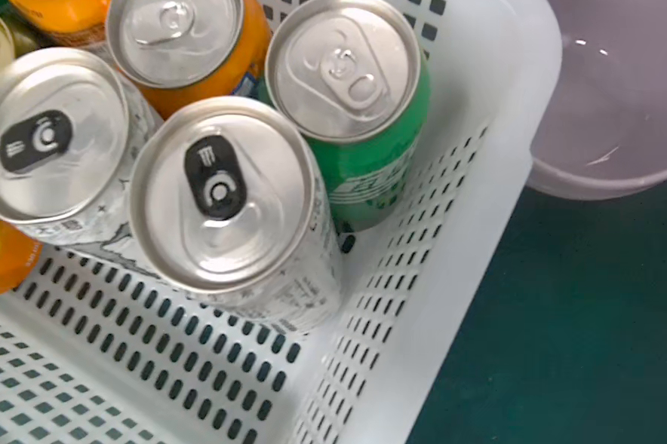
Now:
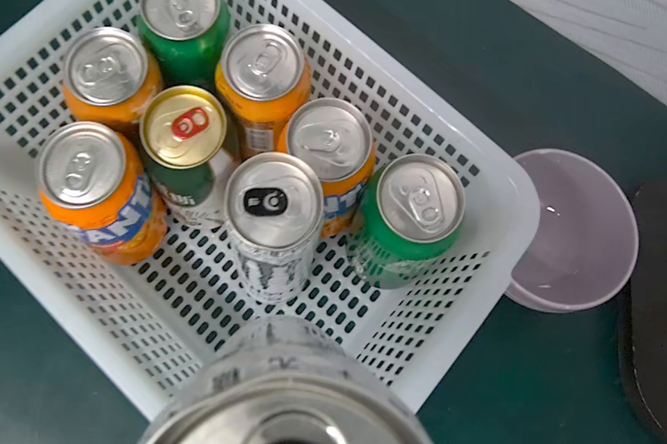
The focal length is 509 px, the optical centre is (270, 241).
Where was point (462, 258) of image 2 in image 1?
[454, 150]
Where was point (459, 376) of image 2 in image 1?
[494, 326]
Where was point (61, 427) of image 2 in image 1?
out of view
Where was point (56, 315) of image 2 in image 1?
out of view
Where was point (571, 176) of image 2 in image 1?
out of view
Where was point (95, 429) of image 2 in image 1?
out of view
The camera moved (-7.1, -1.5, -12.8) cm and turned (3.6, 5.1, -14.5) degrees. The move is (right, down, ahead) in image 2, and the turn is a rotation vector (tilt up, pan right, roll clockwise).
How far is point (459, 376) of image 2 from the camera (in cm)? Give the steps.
In image 1: (494, 326)
Lens distortion: small, but non-square pixels can throw off triangulation
Depth ~ 40.4 cm
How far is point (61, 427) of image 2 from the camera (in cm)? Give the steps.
In image 1: out of view, so can't triangulate
Depth ~ 38.7 cm
